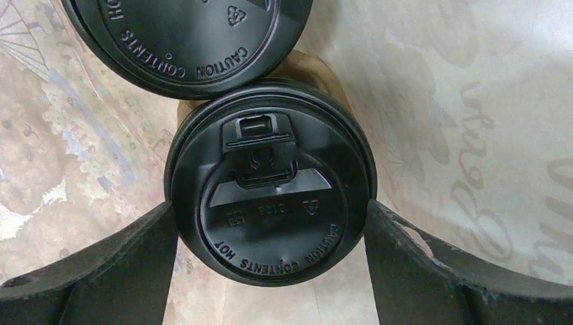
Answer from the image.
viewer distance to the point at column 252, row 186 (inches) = 5.4
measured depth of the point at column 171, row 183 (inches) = 5.4
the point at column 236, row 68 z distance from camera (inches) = 5.4
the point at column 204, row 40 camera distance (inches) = 5.2
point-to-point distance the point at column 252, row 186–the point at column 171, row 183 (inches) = 1.2
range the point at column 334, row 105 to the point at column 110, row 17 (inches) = 3.3
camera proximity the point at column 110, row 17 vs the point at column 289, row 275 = point at column 110, row 17
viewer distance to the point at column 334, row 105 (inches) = 5.5
